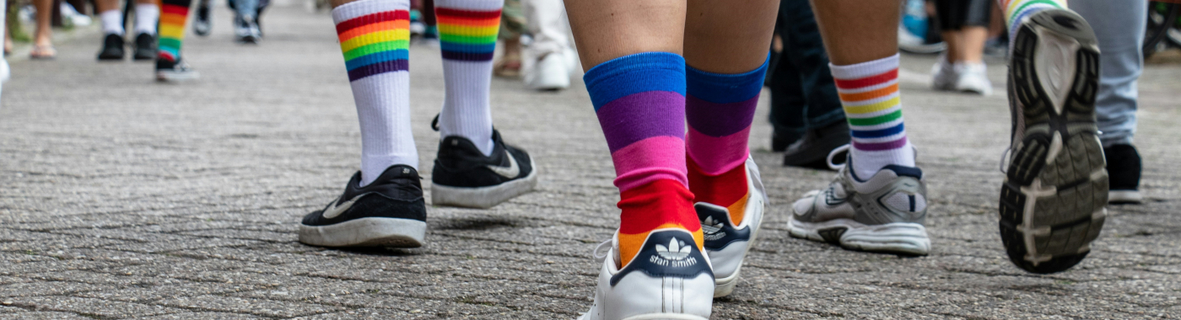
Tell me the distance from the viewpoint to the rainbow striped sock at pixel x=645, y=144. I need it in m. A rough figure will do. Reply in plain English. The rainbow striped sock at pixel x=645, y=144 has a depth from the camera of 1.14 meters.
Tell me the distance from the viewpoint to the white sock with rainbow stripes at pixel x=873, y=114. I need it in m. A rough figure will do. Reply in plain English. The white sock with rainbow stripes at pixel x=873, y=114 has a depth from the camera of 1.56 meters.
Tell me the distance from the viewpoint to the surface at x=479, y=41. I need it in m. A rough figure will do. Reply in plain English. The surface at x=479, y=41 has a depth from the camera of 1.67 meters.
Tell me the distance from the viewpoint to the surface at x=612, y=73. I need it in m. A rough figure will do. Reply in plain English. The surface at x=612, y=73 has a depth from the camera of 1.14 meters.
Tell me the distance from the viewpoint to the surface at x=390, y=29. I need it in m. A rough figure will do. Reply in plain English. The surface at x=390, y=29 has a depth from the camera of 1.48 meters.
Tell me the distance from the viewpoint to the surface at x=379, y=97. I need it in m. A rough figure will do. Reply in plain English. The surface at x=379, y=97 has a depth from the camera of 1.49 meters.
